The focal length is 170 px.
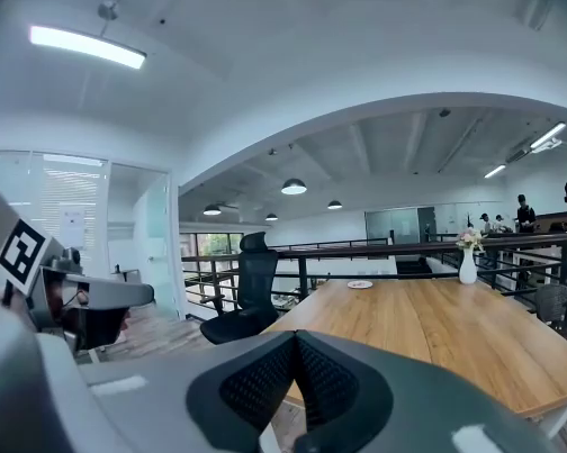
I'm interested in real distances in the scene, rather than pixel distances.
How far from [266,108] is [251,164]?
323.6 cm

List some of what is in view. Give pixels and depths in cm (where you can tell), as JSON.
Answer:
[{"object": "plate", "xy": [360, 286], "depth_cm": 91.2}, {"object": "wooden table", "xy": [464, 338]}]

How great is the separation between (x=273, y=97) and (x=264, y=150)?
0.61m

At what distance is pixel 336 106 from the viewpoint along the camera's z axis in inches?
50.01

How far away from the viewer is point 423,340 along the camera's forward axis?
1.075 feet

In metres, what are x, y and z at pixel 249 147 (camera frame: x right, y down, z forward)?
(-0.387, -0.882, 1.821)

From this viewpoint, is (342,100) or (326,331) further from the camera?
(342,100)

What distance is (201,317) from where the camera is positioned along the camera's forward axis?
218.4 cm

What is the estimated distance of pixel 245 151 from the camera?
187.3cm

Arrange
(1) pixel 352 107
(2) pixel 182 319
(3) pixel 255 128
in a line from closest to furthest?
1. (1) pixel 352 107
2. (3) pixel 255 128
3. (2) pixel 182 319

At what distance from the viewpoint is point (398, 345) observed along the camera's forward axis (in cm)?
33.8

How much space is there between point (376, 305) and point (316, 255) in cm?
76.5

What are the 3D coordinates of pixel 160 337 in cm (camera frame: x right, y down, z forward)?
(-170.1, 143.3, 171.3)

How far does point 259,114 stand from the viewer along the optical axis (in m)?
1.77

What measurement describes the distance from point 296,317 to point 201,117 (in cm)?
324.9

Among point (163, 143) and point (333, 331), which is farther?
point (163, 143)

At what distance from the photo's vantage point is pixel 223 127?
2133 mm

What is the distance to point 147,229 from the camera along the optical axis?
2845mm
